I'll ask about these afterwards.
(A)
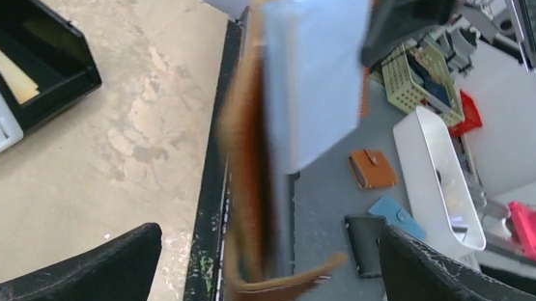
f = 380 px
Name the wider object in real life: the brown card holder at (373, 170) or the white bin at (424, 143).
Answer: the white bin
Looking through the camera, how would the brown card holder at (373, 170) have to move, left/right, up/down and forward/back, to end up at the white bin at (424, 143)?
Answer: 0.117 m right, then 0.056 m up, then 0.049 m forward
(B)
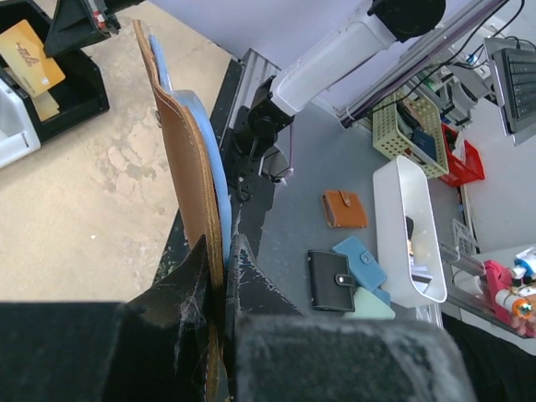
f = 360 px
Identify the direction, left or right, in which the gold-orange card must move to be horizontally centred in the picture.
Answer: right
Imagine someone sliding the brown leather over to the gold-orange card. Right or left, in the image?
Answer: left
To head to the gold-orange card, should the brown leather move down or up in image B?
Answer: up
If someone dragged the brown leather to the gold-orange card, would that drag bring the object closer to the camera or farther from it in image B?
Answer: closer
